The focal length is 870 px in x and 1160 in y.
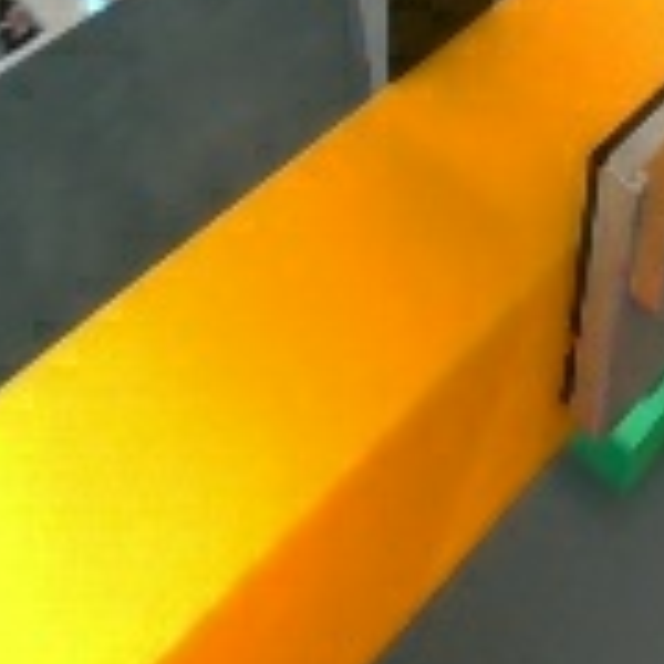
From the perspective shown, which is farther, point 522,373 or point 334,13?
point 334,13

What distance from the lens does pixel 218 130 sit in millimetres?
483

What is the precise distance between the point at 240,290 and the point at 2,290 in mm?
335

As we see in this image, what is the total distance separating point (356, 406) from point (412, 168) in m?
0.037

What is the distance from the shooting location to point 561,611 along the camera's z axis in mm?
431

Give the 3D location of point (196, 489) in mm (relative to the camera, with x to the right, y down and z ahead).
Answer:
(-17, 15, 112)

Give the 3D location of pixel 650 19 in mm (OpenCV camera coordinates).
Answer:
(59, -43, 158)

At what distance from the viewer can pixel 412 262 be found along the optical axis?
0.429 ft

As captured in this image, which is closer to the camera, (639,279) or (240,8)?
(639,279)

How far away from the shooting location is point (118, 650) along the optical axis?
0.330 ft

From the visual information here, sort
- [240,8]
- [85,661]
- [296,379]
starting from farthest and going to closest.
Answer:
[240,8]
[296,379]
[85,661]

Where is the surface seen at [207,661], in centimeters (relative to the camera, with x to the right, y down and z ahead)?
(-1.5, 3.0, 10.6)

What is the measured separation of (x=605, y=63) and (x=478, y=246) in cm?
4.2

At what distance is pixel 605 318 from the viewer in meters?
0.128

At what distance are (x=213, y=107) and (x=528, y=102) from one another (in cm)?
35.2

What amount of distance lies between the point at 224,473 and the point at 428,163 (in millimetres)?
53

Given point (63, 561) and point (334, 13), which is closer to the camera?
point (63, 561)

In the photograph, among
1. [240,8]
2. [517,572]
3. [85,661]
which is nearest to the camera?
[85,661]

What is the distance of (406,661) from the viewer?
42.8 cm

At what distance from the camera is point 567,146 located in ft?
0.466

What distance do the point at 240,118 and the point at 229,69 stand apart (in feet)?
0.066

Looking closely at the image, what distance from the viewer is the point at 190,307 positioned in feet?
0.420

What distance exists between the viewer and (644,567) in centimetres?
43.9
